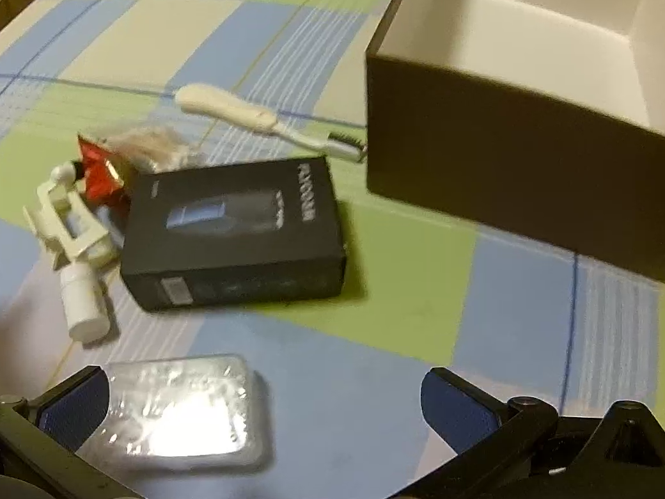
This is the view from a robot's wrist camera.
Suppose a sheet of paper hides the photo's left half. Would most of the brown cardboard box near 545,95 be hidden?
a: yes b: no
b
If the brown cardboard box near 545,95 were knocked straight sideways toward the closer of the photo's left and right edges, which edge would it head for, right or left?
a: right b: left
a
